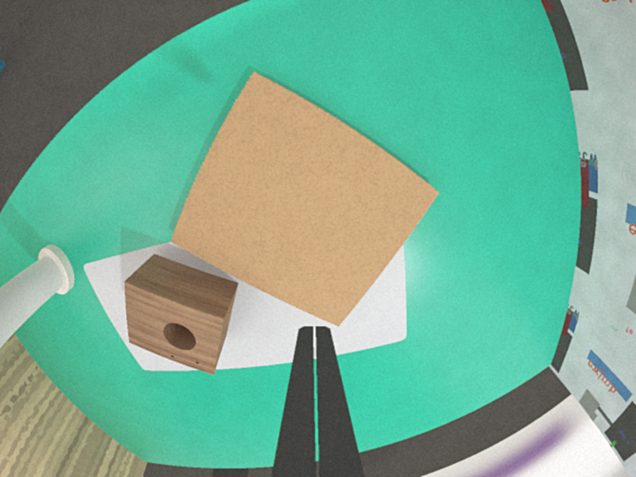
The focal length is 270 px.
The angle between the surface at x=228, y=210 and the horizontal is 0 degrees.
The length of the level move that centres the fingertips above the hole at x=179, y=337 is 0.21 meters.
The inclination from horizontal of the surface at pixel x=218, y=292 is 90 degrees.
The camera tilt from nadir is 21 degrees.
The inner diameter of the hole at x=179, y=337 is 0.04 meters.
